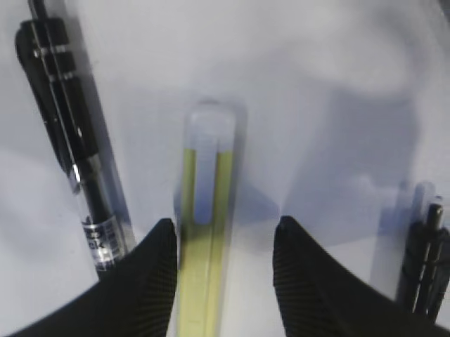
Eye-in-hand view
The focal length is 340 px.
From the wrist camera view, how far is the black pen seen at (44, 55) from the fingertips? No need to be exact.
It measures 8 cm.

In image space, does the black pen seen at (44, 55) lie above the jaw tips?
Yes.

